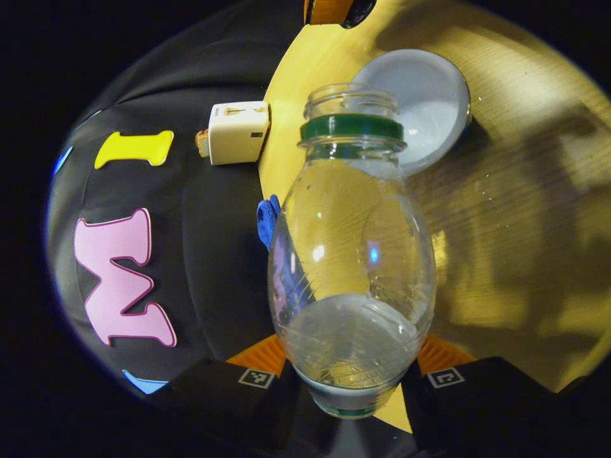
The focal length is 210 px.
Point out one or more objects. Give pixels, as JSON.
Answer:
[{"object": "clear water bottle", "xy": [352, 254]}, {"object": "wooden table", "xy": [543, 222]}, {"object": "open white teacup", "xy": [428, 105]}]

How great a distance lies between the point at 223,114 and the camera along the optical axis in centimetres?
39.9

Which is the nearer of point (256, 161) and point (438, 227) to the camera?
point (438, 227)

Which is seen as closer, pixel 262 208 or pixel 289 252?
pixel 289 252

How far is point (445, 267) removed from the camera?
0.110 metres

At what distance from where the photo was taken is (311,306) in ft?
0.232

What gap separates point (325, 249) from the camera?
0.068 meters

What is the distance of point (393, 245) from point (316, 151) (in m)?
0.049

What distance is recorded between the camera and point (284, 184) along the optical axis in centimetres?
39.2

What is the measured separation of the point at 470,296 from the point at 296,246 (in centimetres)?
11.6

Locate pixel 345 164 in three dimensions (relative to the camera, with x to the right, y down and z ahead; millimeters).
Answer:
(14, -27, 69)

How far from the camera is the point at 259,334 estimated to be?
41.5 centimetres

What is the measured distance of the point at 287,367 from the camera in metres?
0.078

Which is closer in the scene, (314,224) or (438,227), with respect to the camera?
(314,224)

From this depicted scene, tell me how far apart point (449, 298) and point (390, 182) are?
0.354 feet

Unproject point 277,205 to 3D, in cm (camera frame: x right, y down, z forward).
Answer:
(-6.1, -5.7, 42.9)

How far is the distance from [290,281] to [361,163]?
0.183 ft

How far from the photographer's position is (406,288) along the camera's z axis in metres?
0.064
